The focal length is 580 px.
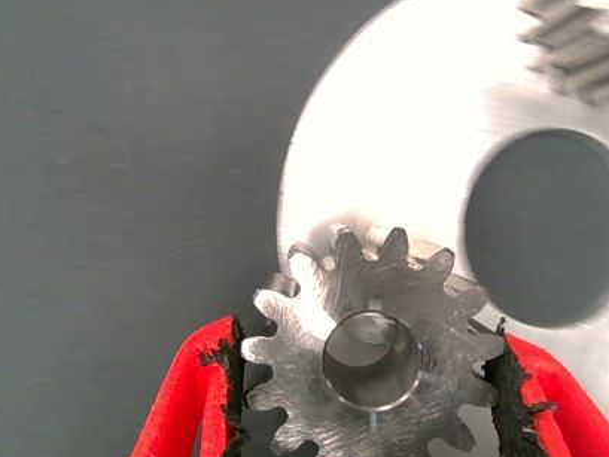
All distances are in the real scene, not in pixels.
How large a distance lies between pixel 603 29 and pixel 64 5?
0.416 ft

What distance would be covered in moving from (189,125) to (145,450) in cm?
9.3

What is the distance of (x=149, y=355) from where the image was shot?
0.486ft

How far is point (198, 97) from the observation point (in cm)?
14.7

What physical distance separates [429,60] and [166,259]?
83 mm

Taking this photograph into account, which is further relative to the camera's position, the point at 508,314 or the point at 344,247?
the point at 508,314

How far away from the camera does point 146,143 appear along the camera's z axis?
146mm

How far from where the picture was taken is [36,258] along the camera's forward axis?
0.145 m

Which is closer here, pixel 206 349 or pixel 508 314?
pixel 206 349

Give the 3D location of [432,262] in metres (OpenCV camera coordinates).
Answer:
(0.020, 0.005, 0.089)

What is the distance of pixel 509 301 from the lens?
0.504 feet

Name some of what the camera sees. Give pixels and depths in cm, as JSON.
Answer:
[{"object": "smaller gear", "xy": [370, 358], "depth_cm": 9.4}]

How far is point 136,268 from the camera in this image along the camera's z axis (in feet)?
0.483

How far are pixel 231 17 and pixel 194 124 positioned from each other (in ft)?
0.096

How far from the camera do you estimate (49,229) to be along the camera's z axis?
14.5 centimetres

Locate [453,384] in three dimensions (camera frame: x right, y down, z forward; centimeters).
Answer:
(2.3, 2.4, 8.9)

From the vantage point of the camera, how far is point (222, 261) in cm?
14.9
